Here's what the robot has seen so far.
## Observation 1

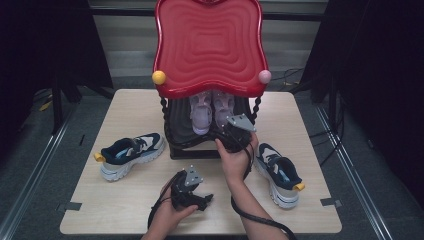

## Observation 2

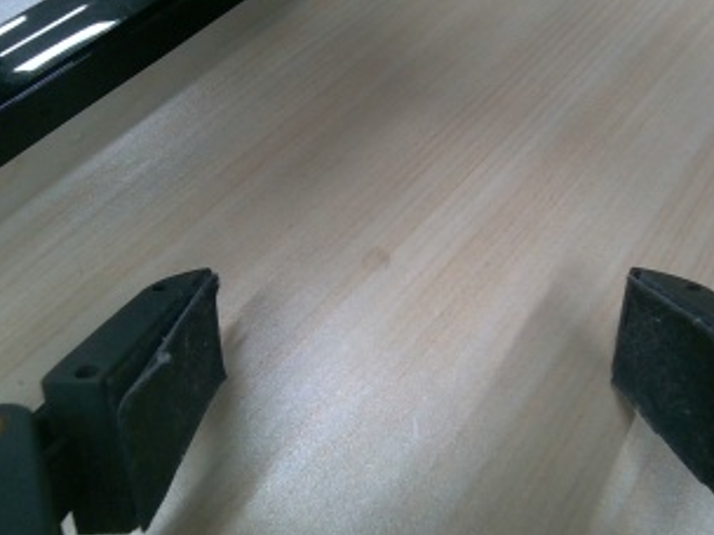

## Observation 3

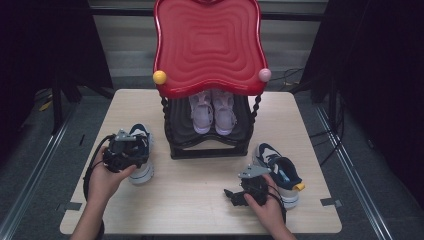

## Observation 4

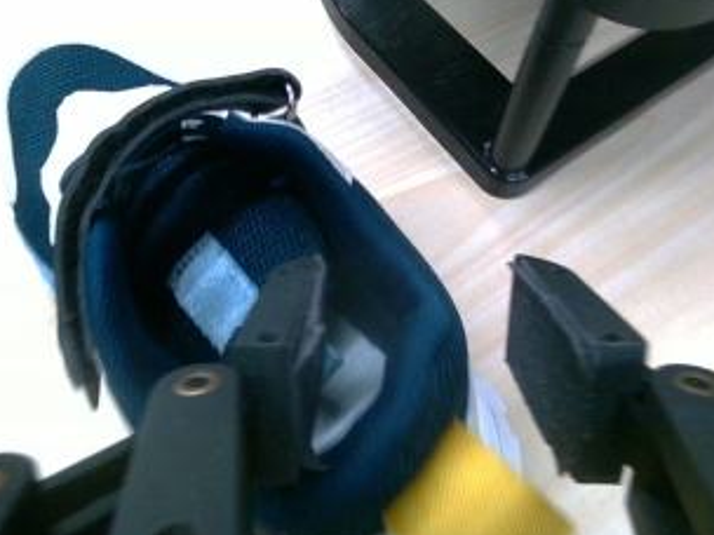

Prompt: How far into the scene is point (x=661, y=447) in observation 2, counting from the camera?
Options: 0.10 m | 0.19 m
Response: 0.10 m

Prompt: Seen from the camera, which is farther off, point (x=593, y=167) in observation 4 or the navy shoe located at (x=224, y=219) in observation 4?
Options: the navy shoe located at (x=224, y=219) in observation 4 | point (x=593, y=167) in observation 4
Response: point (x=593, y=167) in observation 4

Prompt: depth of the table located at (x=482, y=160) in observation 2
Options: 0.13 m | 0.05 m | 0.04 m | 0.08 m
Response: 0.13 m

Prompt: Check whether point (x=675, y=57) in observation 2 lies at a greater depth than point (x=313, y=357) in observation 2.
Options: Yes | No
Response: Yes

